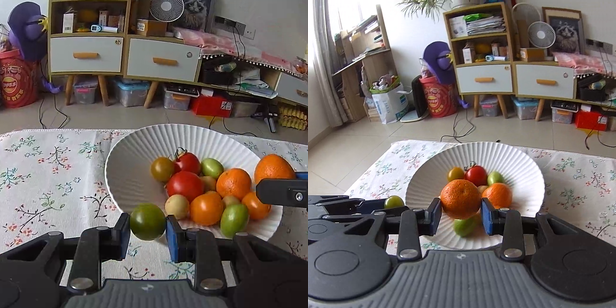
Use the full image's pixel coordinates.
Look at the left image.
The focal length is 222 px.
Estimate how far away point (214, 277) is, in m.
0.063
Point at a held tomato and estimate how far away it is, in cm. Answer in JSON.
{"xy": [147, 225], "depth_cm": 13.9}
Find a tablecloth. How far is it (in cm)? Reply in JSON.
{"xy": [35, 185], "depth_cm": 25.0}
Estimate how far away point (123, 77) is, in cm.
112.9
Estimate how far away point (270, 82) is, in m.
1.131
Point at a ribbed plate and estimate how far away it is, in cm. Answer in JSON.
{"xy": [130, 173], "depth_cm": 24.5}
